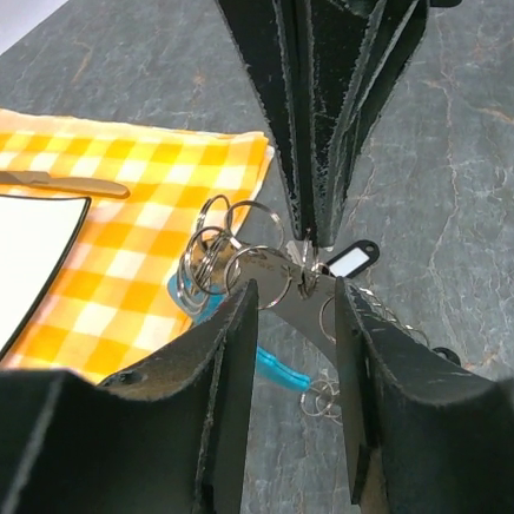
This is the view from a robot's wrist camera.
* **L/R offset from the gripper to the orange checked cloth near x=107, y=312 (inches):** 5.5 left
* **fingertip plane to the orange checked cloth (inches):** 3.5
